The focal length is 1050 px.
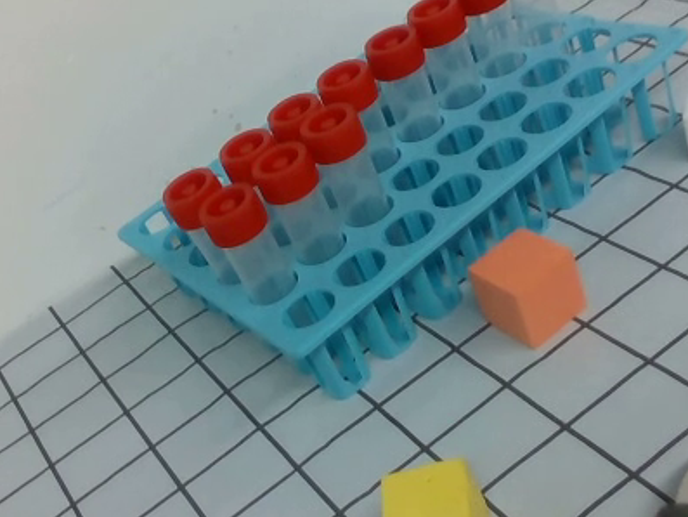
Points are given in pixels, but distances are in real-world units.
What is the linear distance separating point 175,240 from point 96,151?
112 millimetres

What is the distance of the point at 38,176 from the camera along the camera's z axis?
2.178 feet

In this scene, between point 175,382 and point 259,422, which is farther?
point 175,382

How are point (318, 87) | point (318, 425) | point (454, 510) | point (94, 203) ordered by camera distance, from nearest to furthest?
point (454, 510) → point (318, 425) → point (318, 87) → point (94, 203)

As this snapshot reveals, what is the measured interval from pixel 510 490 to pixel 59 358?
1.074ft

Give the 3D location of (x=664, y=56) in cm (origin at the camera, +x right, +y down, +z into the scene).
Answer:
(16.8, -10.6, 56.7)

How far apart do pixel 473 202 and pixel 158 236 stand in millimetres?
194

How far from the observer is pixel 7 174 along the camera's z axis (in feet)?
2.14

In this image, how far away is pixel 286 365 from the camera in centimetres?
55.2

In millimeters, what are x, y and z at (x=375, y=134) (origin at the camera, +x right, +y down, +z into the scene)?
(17, -67, 576)

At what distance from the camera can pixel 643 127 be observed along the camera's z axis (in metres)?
0.59

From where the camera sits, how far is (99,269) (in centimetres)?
70.8

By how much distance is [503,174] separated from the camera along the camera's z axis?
529 millimetres

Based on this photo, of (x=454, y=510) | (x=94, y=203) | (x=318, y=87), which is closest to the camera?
(x=454, y=510)

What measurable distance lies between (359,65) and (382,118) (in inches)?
1.28

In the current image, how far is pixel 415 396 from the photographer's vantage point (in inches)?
19.55

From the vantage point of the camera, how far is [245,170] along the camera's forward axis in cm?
52.0

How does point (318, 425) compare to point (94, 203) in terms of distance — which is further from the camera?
point (94, 203)

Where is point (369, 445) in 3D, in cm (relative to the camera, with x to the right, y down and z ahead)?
(1.2, 8.6, 48.2)

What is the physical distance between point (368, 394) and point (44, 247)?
27.9 centimetres

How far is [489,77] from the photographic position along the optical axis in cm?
61.7

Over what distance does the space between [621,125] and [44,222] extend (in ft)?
1.18

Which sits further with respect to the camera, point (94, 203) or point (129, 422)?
point (94, 203)
